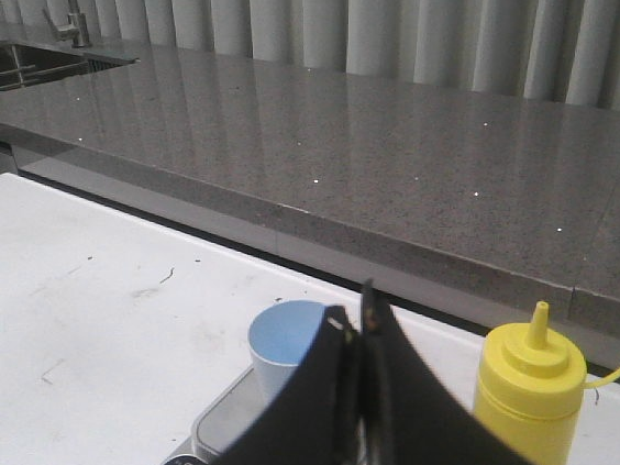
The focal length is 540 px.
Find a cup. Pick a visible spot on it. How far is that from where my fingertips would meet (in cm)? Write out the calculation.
Where the fingertips would meet: at (362, 344), depth ≈ 11.7 cm
Cup: at (281, 332), depth ≈ 44.3 cm
Forward = object depth − fingertip depth = 44.3 − 11.7 = 32.6 cm
Right of the fingertips ≈ -5.7 cm
Down from the fingertips ≈ 7.9 cm
Distance = √(forward² + right² + down²) = √(32.6² + (-5.7)² + 7.9²) = 34.0 cm
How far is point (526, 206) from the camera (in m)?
0.67
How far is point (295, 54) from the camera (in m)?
1.43
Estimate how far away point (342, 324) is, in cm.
10.1
